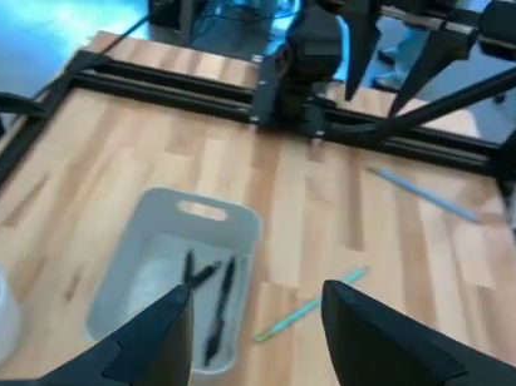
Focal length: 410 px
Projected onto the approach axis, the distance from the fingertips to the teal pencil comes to 296 mm.
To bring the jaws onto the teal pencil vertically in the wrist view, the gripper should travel 207 mm down.
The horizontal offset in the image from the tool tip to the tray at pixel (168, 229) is 74 mm to the left.
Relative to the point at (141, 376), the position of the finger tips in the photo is higher.
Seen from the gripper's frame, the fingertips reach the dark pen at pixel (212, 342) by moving 18 mm to the left, 208 mm down and 273 mm forward.
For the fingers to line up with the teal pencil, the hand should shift 51 mm to the right.
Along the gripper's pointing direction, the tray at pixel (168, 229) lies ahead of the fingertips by 379 mm.
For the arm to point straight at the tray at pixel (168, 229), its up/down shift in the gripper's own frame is 117 mm down.
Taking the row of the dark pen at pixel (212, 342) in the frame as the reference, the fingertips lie above it.
